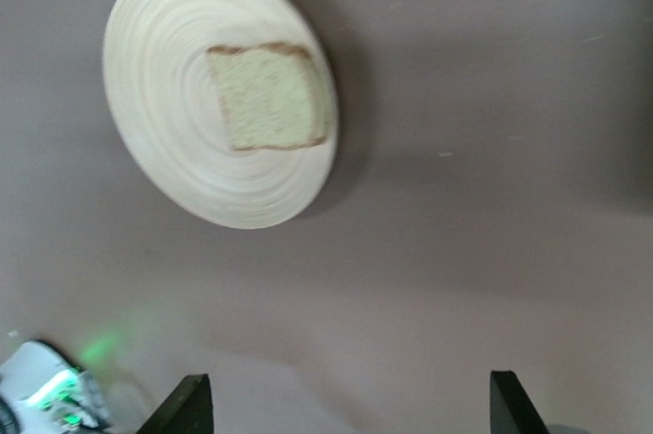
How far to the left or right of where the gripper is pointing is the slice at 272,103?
left by 10.3cm
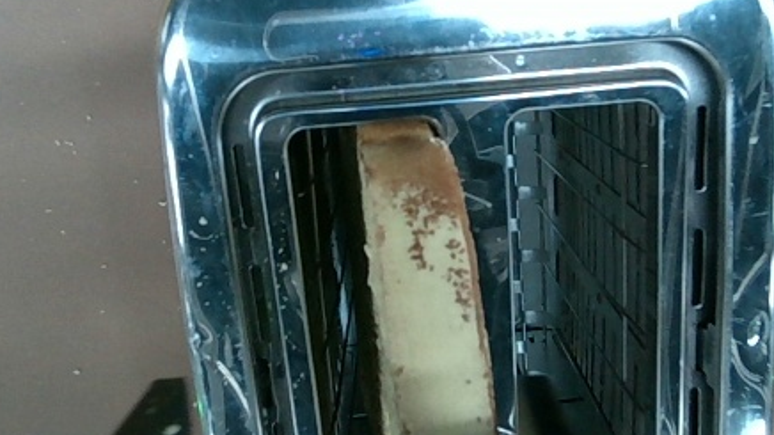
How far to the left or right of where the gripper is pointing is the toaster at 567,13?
right by 4.9cm
